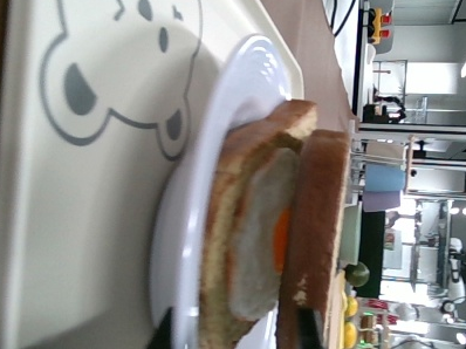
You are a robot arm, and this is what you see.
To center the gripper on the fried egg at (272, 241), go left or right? The fried egg at (272, 241)? right.
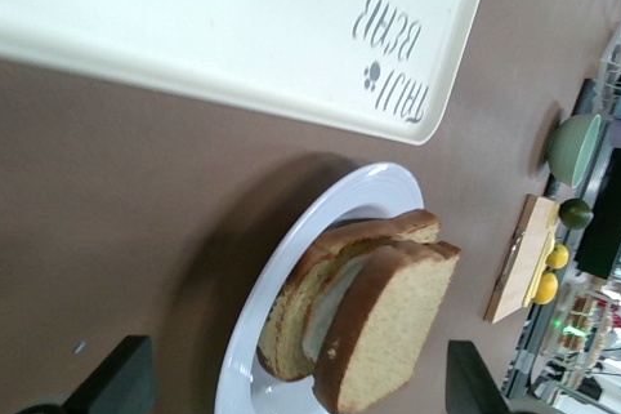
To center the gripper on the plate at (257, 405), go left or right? The plate at (257, 405)? left.
